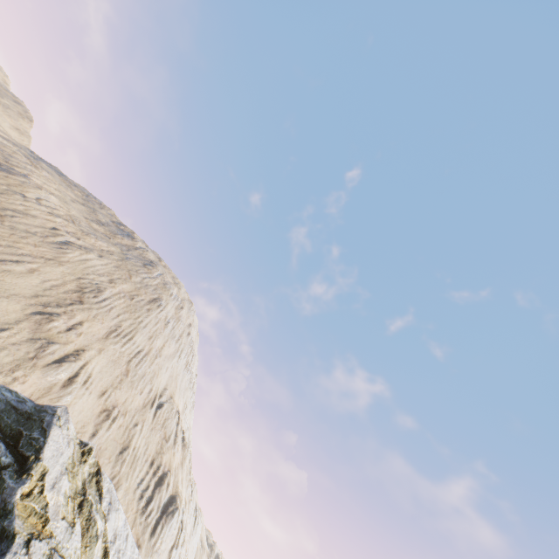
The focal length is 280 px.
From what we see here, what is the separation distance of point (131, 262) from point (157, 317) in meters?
14.2

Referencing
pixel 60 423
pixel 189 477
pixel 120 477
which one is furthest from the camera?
pixel 189 477

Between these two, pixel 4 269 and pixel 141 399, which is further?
pixel 141 399

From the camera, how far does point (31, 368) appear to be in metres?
27.0

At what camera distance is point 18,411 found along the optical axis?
1419cm

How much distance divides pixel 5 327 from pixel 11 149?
39.2m

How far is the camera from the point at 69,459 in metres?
14.0

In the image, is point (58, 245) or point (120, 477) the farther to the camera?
point (58, 245)

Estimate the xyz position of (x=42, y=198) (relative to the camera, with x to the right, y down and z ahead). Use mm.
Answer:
(-38498, -13116, 45375)

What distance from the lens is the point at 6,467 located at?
11.6 meters

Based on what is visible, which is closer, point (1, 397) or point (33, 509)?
point (33, 509)

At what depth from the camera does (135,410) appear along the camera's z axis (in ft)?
137

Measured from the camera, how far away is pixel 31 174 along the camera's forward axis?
4812 cm

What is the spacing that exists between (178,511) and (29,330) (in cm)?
3028

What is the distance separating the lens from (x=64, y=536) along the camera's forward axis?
11.8m

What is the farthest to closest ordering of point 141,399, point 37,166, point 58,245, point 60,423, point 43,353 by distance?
point 37,166 → point 141,399 → point 58,245 → point 43,353 → point 60,423

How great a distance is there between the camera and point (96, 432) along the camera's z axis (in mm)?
32125

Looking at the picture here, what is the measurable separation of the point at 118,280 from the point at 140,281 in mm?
8570

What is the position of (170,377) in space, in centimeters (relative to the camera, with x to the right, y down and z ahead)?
(-2308, 2085, 5931)

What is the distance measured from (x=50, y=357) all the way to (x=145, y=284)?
108 feet

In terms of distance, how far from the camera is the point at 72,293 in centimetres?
3878

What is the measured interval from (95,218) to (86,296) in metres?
31.9

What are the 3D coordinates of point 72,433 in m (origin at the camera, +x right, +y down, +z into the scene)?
(-11.03, 8.23, 14.93)
